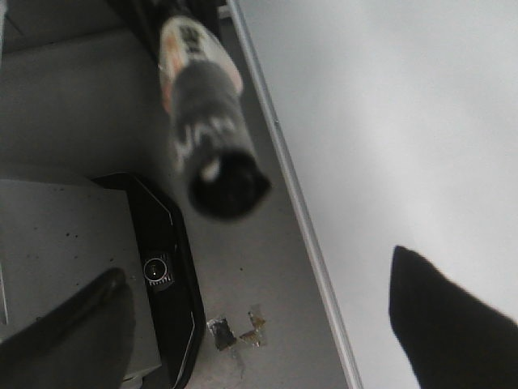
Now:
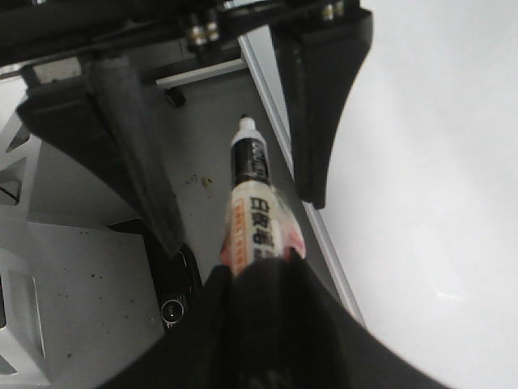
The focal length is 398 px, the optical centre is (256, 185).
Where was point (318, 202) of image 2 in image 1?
moved
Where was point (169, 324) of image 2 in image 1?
[151, 282]
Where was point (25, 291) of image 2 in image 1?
out of view
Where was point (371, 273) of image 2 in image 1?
[351, 263]
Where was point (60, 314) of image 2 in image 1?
[28, 276]
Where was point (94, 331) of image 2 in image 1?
[66, 292]
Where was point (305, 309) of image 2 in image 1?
on the gripper
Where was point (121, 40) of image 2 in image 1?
moved
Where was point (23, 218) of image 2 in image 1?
out of view
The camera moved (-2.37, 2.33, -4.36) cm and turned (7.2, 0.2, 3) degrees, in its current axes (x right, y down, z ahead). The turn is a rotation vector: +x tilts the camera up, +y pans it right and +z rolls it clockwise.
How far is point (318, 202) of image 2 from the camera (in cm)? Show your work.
Same point in image 1: it moved, so can't triangulate
Depth ~ 16.1 cm
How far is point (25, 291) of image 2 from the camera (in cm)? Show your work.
Same point in image 1: out of view, so can't triangulate
Depth ~ 49.9 cm
